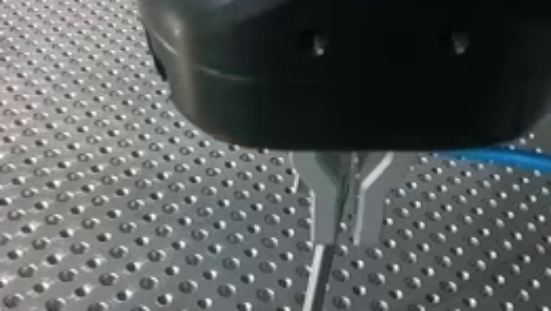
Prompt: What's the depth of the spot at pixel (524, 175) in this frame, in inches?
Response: 17.3 in

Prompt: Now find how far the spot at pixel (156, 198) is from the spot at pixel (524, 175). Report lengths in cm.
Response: 25.1 cm

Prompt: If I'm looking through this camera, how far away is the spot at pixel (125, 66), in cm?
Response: 50.9 cm

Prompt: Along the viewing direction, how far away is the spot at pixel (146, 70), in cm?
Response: 50.6 cm

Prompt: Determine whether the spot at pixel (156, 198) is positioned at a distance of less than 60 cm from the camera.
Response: yes

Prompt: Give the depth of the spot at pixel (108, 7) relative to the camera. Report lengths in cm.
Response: 59.4 cm

